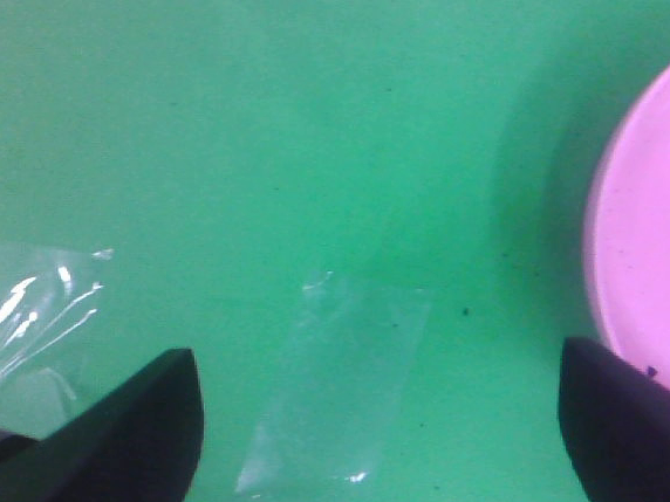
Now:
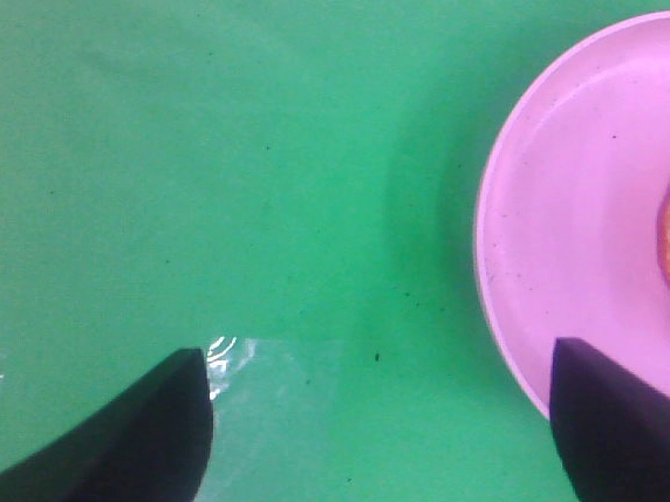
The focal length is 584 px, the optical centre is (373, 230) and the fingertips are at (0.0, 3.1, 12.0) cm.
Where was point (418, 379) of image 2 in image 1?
[503, 340]
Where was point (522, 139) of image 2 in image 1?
[650, 116]
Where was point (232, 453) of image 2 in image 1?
[313, 382]
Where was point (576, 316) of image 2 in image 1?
out of view
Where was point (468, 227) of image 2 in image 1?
[575, 197]
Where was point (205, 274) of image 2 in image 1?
[311, 206]
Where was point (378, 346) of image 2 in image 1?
[468, 302]
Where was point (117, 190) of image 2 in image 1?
[239, 112]
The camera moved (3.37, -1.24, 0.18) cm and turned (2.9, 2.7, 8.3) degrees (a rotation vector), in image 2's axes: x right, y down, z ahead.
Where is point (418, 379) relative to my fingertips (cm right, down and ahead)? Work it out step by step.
Match in image 1: (503, 340)
Lens distortion: small
Corrected for the turn = (503, 340) rotated by (-2.9, -2.7, -8.3) degrees = (492, 352)
Parallax in x = 492 - 418 = 74 px
Pixels from centre = 492 - 373 = 119 px
Depth = (focal length · move right - pixels from centre · move ahead) / parallax = (584 · 3.37 - 119 · 0.18) / 74 = (1968.08 - 21.42) / 74 = 1946.66 / 74 = 26.3 cm
Right of the camera = (x - centre x) · depth / focal length = (418 - 373) · 26.3 / 584 = 2.0 cm
Down from the camera = (y - centre y) · depth / focal length = (379 - 230) · 26.3 / 584 = 6.7 cm
From the fingertips = (right, down, depth) - fingertips = (2.0, 6.7, 26.3) - (0.0, 3.1, 12.0) = (2.0, 3.6, 14.3) cm
Would the fingertips close on that exact spot? no
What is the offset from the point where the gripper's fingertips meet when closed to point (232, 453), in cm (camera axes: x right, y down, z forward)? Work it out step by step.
Match in image 1: (313, 382)
Lens distortion: small
Corrected for the turn = (313, 382) rotated by (-2.9, -2.7, -8.3) degrees = (309, 424)
Parallax in x = 309 - 232 = 77 px
Pixels from centre = 309 - 373 = -64 px
Depth = (focal length · move right - pixels from centre · move ahead) / parallax = (584 · 3.37 - (-64) · 0.18) / 77 = (1968.08 - (-11.52)) / 77 = 1979.6 / 77 = 25.7 cm
Right of the camera ≈ -6.1 cm
Down from the camera ≈ 9.7 cm
From the fingertips = (right, down, depth) - fingertips = (-6.1, 9.7, 25.7) - (0.0, 3.1, 12.0) = (-6.1, 6.6, 13.7) cm
Would the fingertips close on that exact spot? no
